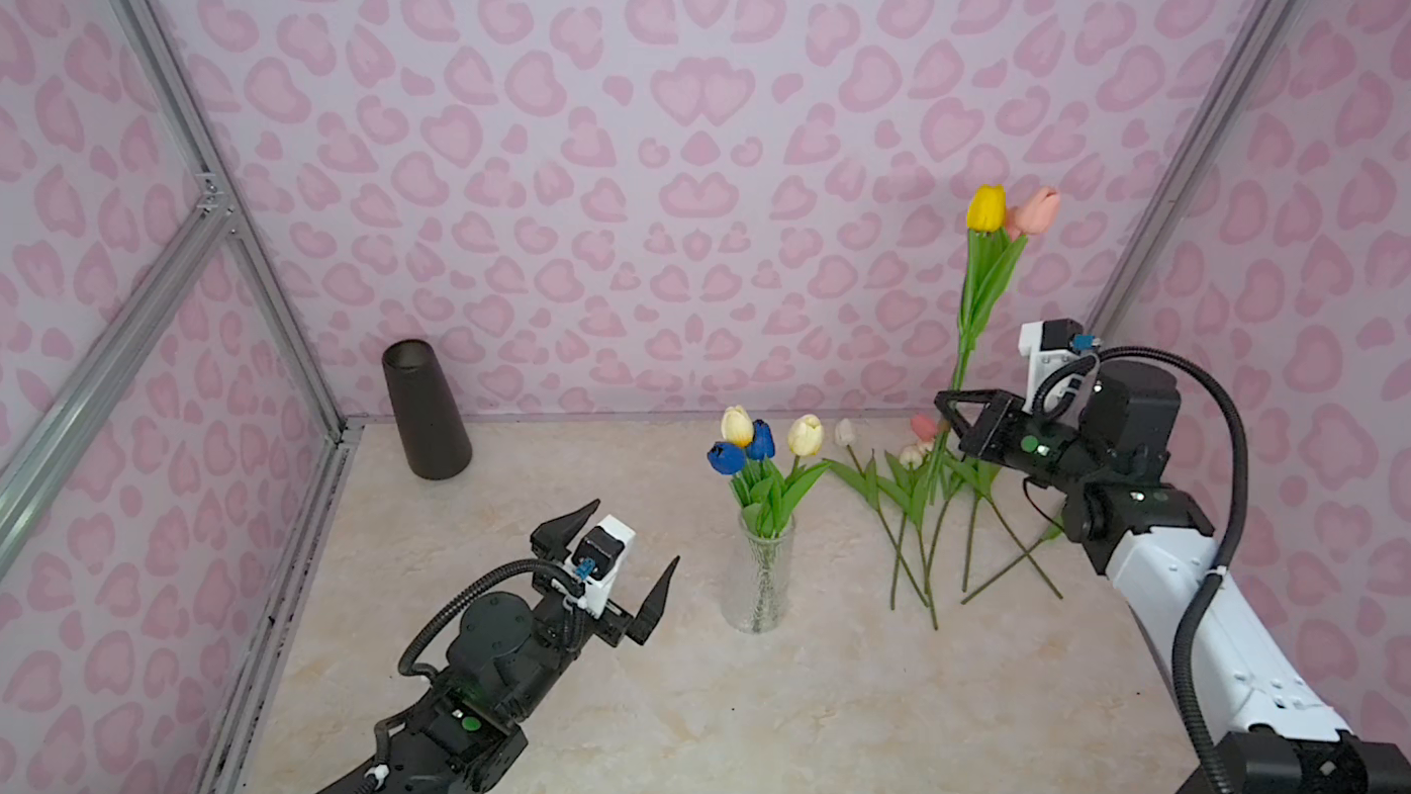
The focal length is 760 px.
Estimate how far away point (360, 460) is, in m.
1.181
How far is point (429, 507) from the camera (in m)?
1.129
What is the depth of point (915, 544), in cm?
107.3
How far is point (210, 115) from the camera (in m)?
0.889
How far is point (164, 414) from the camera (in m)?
0.860
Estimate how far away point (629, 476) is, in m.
1.165
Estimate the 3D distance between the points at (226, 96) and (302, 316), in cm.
30.9
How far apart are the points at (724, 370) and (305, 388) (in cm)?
65.3
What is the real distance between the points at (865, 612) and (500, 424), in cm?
63.4
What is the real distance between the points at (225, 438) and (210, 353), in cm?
11.1
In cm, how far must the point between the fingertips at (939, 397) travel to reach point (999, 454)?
10.5
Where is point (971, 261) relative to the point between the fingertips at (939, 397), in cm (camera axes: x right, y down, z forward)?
1.7, -13.2, -4.3
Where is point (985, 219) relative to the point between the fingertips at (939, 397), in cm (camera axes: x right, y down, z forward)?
2.3, -16.7, -6.2
